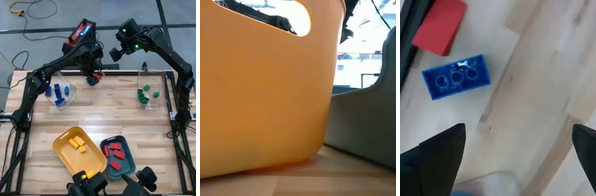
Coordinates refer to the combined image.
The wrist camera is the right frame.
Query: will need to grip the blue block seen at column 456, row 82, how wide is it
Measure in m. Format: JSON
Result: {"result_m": 0.030}
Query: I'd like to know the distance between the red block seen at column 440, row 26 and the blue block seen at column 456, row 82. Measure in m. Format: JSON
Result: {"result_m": 0.053}
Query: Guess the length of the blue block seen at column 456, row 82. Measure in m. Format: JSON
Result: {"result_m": 0.061}
